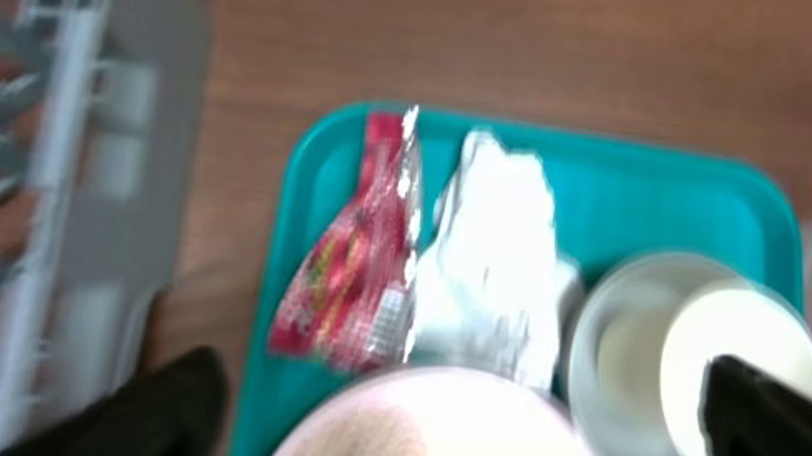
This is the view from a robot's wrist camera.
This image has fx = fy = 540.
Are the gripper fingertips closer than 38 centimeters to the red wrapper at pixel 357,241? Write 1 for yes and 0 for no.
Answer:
1
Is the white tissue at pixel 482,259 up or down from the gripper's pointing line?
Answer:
Down.
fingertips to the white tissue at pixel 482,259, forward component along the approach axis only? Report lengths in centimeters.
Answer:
Roughly 16.1 centimeters.
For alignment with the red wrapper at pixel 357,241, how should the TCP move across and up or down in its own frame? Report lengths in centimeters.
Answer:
5.6 centimeters left; 7.6 centimeters down.
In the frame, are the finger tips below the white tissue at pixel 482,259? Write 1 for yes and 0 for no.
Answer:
1.
